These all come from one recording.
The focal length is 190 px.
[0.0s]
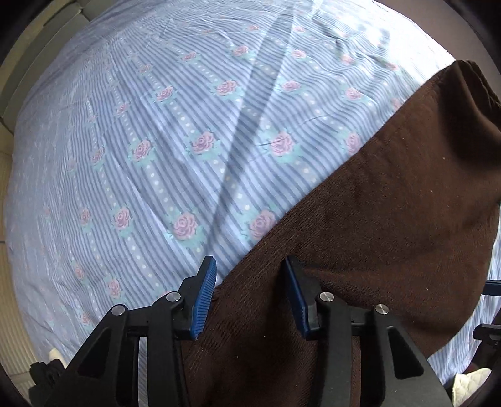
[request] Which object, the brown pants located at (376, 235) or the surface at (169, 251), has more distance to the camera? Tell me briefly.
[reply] The more distant is the surface at (169, 251).
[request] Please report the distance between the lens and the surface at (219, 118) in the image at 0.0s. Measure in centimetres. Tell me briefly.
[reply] The depth is 13.2 centimeters.
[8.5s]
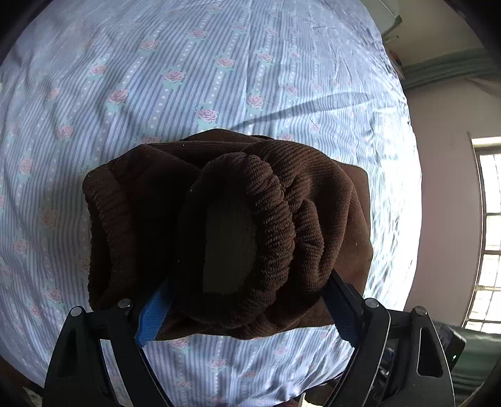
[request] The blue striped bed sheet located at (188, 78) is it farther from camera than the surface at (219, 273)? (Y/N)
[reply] Y
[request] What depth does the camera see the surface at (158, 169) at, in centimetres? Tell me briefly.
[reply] 10.4 centimeters or so.
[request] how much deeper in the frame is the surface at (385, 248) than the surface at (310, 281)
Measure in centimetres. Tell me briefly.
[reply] 26.8 centimeters farther.
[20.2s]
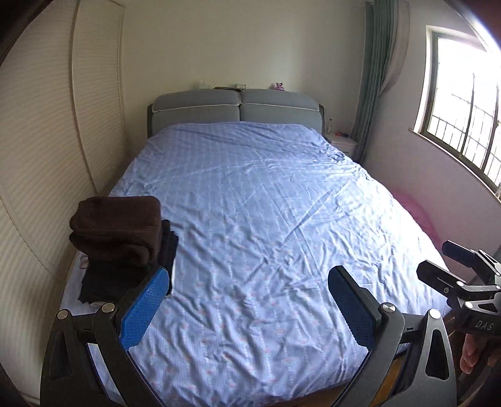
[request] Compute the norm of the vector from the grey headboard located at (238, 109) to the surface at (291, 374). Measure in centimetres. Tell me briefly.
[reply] About 206.9 centimeters, straight-line.
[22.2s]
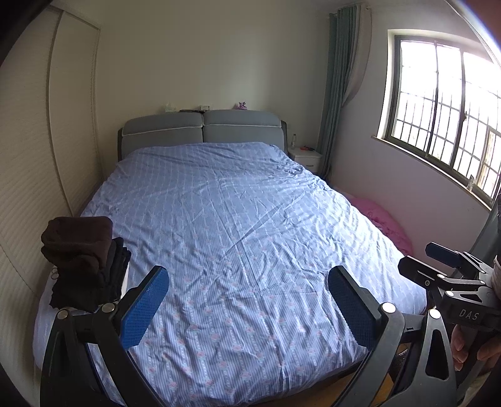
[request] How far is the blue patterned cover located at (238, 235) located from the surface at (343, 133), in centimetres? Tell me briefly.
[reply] Looks like 207.5 centimeters.
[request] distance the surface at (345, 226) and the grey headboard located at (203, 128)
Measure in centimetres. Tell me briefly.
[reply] Around 172.1 centimeters.
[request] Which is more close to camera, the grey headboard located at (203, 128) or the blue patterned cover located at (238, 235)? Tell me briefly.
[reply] The blue patterned cover, it seems.
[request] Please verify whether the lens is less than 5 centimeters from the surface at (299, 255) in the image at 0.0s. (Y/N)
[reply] N
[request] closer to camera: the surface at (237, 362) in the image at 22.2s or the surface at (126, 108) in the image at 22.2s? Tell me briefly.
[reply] The surface at (237, 362) in the image at 22.2s is closer.
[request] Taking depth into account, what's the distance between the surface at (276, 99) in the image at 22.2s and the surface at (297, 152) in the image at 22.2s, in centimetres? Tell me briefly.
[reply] About 76.8 centimeters.
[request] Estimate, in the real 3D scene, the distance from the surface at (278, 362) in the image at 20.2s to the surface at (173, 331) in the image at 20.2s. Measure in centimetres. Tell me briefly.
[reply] Somewhere around 27.3 centimeters.
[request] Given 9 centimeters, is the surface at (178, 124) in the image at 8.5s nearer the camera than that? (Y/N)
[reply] N
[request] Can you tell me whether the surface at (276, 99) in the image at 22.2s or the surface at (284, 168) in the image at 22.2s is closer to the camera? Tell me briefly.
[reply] The surface at (284, 168) in the image at 22.2s is closer to the camera.
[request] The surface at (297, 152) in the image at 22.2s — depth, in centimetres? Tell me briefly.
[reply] Maybe 240.2 centimeters.
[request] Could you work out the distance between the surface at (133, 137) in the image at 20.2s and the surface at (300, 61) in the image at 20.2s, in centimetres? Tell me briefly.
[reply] It comes to 227.9 centimeters.
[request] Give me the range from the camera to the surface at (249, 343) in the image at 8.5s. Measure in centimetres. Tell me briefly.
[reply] 21.1 centimeters, roughly.
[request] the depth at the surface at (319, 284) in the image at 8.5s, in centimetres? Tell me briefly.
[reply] About 9.0 centimeters from the camera.
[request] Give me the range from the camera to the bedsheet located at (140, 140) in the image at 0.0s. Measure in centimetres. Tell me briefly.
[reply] Around 14.1 centimeters.
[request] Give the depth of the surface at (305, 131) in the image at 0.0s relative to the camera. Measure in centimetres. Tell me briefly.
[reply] Its depth is about 12.1 centimeters.
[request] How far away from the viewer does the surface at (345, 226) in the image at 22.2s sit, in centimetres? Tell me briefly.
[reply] Somewhere near 89.3 centimeters.
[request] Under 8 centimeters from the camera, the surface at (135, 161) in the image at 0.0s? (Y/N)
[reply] N
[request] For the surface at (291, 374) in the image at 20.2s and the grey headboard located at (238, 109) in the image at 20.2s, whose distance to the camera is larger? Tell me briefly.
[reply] That would be the grey headboard located at (238, 109) in the image at 20.2s.
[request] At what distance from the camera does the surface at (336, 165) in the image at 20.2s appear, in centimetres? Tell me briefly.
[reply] 120.9 centimeters or so.
